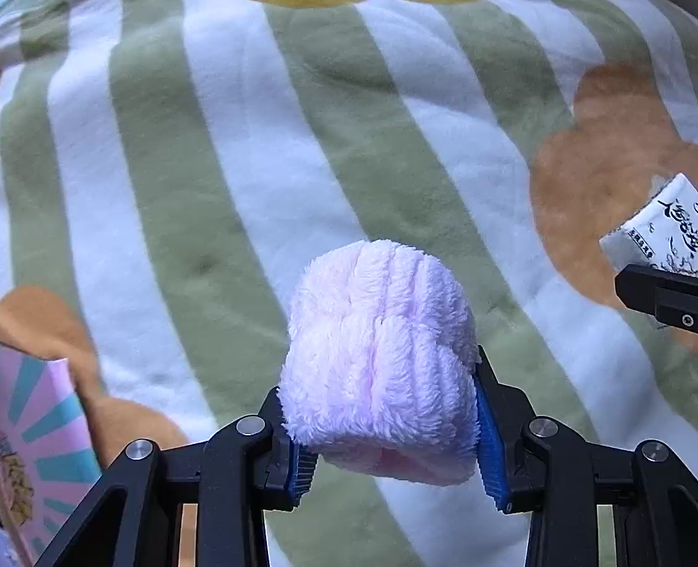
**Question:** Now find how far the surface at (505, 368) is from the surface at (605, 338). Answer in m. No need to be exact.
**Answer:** About 0.07 metres

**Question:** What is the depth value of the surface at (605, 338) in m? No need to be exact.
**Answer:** About 0.20 metres

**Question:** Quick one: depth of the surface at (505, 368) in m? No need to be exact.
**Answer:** About 0.21 metres

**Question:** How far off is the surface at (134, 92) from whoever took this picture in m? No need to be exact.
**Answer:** About 0.22 metres

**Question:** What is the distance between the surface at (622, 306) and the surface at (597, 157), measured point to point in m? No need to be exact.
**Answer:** About 0.12 metres

